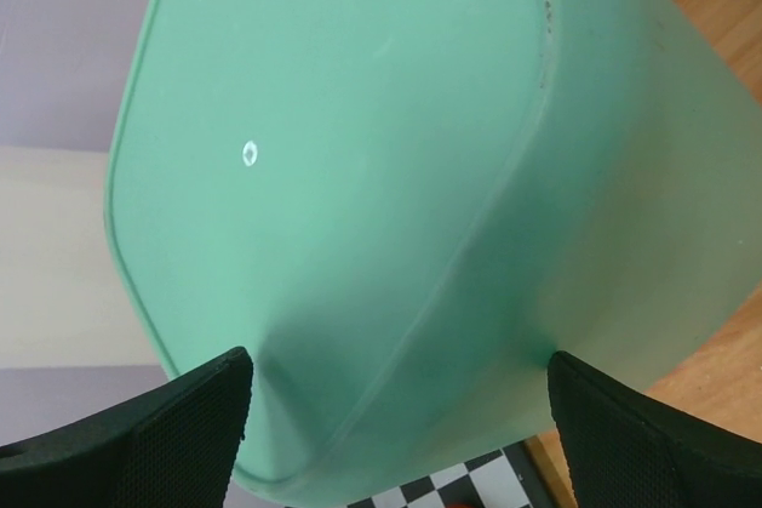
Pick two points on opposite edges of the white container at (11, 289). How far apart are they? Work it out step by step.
Actual span ≈ 16.2 cm
Edge pixels: (22, 147), (28, 367)
Span in pixels = √((28 − 22)² + (367 − 147)²) = 220 px
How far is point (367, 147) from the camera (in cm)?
12.9
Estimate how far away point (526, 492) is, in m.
0.36
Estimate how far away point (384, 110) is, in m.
0.13
